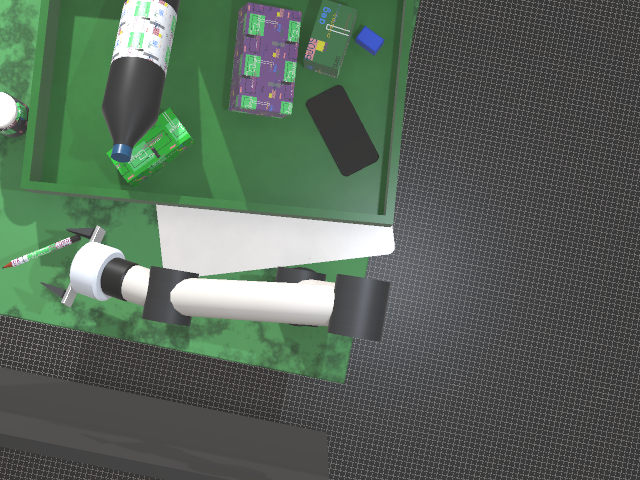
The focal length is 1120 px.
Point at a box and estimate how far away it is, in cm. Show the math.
Location: (330, 38)
Opposite edges: (312, 33), (347, 44)
Size in the image = √((347 − 312)² + (44 − 33)²) = 37 px
True size ≈ 5.8 cm
Distance = focal length × true size / size in the image = 1120 × 5.8 / 37 = 175.6 cm
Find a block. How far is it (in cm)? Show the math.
Location: (369, 40)
Opposite edges: (359, 33), (379, 48)
Size in the image = √((379 − 359)² + (48 − 33)²) = 25 px
True size ≈ 4.1 cm
Distance = focal length × true size / size in the image = 1120 × 4.1 / 25 = 183.7 cm
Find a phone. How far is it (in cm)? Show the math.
Location: (342, 130)
Opposite edges: (322, 92), (362, 168)
Size in the image = √((362 − 322)² + (168 − 92)²) = 86 px
True size ≈ 14.4 cm
Distance = focal length × true size / size in the image = 1120 × 14.4 / 86 = 187.5 cm
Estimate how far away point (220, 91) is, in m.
1.877
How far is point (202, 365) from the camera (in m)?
2.603
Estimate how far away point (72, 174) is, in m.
1.870
